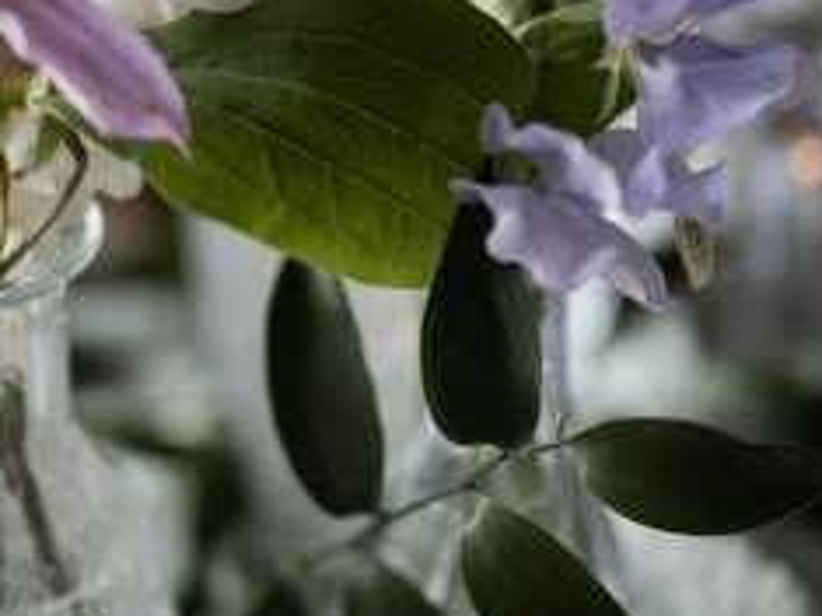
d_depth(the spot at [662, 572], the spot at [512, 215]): 228 millimeters
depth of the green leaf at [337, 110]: 801 millimeters
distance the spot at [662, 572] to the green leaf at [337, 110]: 228 millimeters
